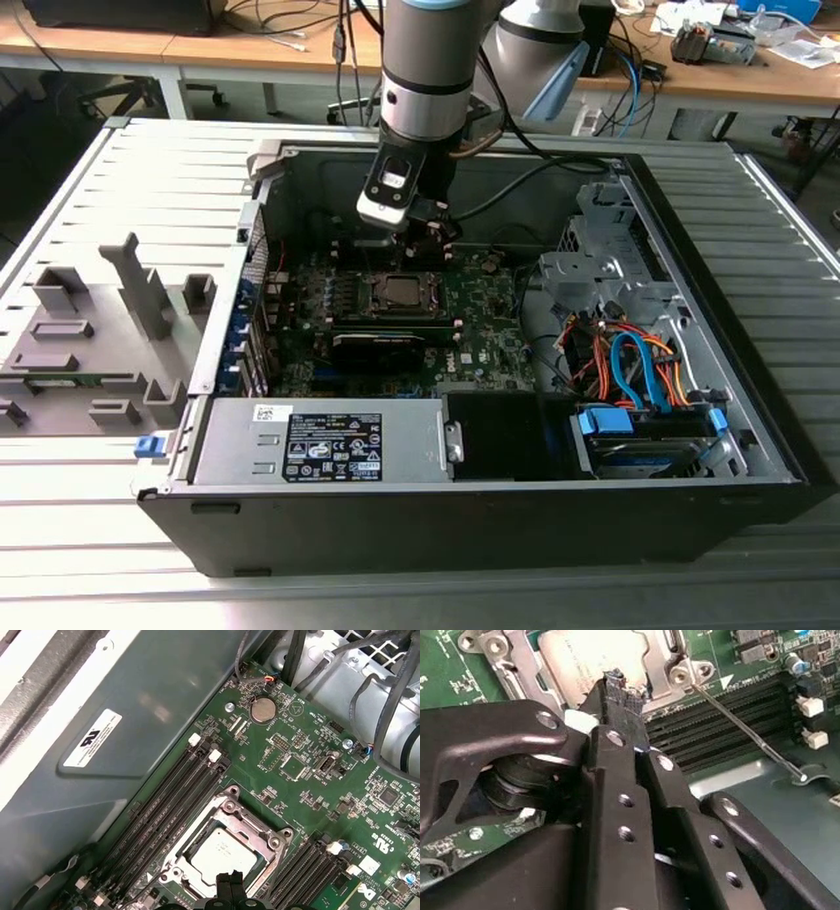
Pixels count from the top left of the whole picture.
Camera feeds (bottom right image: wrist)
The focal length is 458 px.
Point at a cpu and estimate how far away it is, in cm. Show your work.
Position in the image: (584, 652)
Endpoints: (552, 672), (644, 638)
Span in the image = sqrt((644 - 552)^2 + (672 - 638)^2) = 98 px
Physical span: about 4.3 cm
Depth = focal length * physical span / span in the image = 458 * 4.3 / 98 = 20.1 cm
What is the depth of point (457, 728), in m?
0.097
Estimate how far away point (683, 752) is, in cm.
23.8
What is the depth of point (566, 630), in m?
0.192
